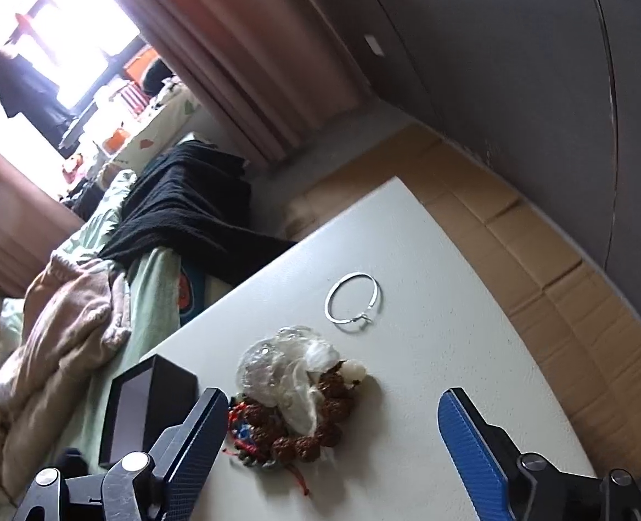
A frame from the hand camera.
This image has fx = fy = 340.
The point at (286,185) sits 60 inches from the camera.
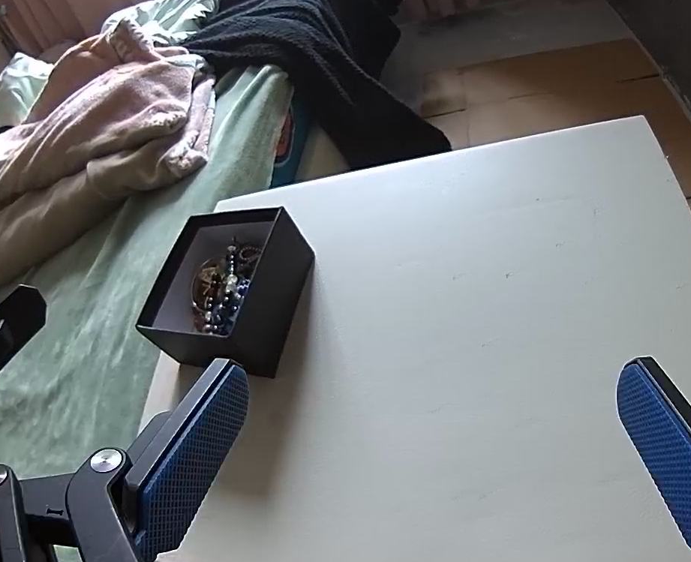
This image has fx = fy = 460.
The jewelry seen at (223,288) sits 14 inches from the camera.
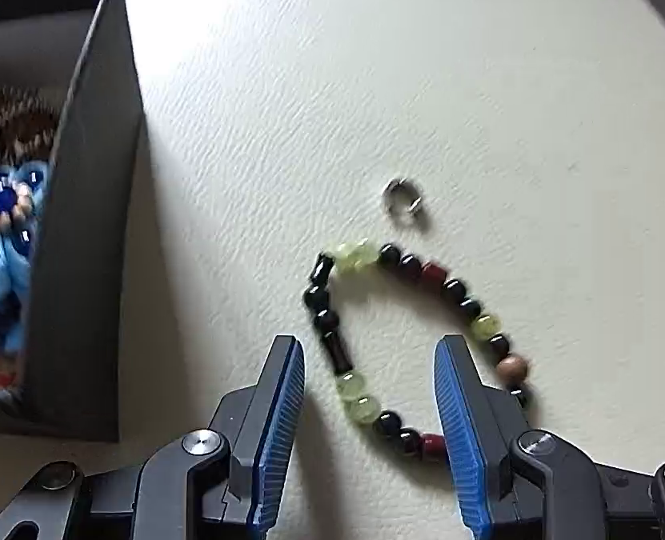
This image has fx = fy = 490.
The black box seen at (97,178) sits 4 inches from the camera.
